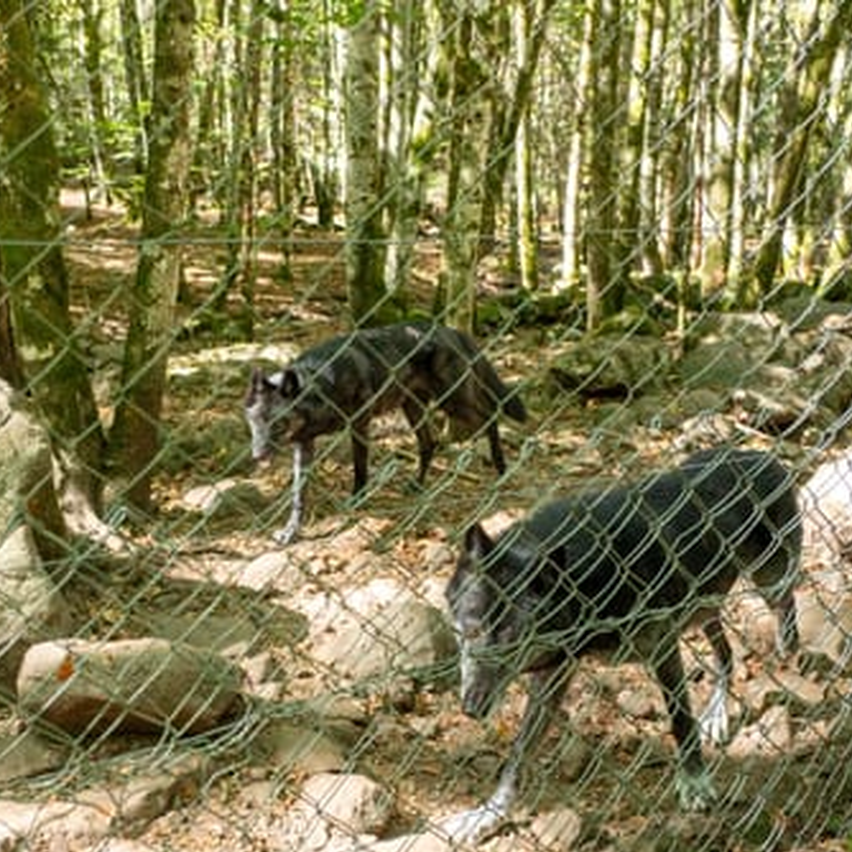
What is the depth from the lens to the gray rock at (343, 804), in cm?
341.3
